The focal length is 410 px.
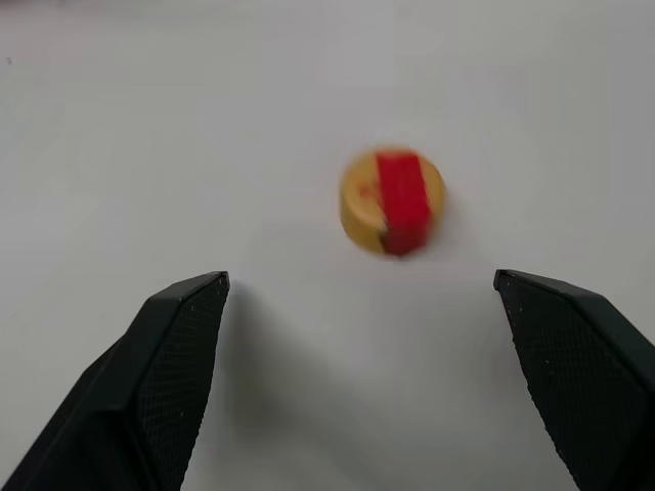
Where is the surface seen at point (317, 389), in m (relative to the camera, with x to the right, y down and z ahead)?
(-0.001, 0.034, 0.096)

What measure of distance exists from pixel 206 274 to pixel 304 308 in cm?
2.7

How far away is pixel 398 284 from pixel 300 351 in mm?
30

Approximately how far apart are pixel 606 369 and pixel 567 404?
0.044 feet

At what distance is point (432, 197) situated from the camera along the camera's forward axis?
0.316 ft

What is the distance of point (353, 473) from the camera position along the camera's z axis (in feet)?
0.29

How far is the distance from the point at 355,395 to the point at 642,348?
0.06 metres

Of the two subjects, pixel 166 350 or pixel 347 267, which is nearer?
pixel 166 350

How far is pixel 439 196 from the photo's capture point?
0.318ft

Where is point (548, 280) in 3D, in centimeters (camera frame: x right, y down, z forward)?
(4.9, 0.8, 8.6)

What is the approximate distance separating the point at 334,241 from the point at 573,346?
60 millimetres

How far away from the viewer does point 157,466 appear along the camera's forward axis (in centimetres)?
6.1

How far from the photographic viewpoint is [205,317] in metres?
0.09

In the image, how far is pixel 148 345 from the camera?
63 millimetres

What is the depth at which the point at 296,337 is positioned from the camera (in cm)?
10.1

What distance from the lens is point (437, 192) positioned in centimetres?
9.7

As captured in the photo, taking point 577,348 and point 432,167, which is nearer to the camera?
point 577,348

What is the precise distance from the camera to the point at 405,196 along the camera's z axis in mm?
97

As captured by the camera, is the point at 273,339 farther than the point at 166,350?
Yes

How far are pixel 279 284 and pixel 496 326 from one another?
5.4 centimetres

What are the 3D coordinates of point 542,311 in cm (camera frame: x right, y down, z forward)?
(4.5, 1.4, 8.1)
